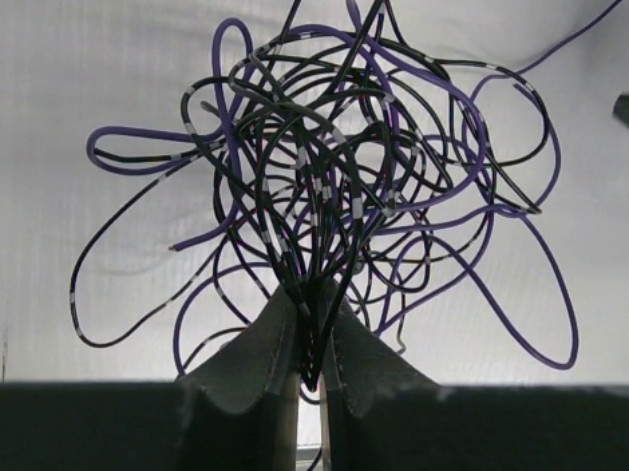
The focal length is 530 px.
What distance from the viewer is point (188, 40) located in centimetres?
18.6

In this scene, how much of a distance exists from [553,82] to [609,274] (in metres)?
0.12

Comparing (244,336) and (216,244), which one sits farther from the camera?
(216,244)

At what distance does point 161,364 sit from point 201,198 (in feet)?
0.25

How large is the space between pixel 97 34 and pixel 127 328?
4.55 inches

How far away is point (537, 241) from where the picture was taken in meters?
0.26

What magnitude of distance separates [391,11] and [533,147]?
9.5 centimetres

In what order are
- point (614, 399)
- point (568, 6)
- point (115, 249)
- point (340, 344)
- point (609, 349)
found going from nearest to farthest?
point (614, 399)
point (340, 344)
point (115, 249)
point (568, 6)
point (609, 349)

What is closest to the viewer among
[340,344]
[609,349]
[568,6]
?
[340,344]

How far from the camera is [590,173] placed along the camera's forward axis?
0.26m

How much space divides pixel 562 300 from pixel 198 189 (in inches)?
7.95

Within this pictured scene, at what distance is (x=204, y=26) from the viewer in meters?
0.19

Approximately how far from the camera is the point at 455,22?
21.2 centimetres

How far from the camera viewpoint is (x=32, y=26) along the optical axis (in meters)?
0.17

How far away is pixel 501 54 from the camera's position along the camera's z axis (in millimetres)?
223

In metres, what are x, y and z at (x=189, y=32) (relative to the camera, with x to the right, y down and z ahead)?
(-0.046, -0.073, 0.185)

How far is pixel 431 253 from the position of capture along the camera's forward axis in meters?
0.25

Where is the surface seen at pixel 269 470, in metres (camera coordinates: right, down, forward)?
(-0.006, 0.032, 0.070)

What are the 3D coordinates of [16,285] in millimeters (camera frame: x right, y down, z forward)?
(-116, 19, 197)

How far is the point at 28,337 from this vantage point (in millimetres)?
205

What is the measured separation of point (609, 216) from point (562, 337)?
7.2 centimetres

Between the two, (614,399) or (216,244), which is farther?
(216,244)
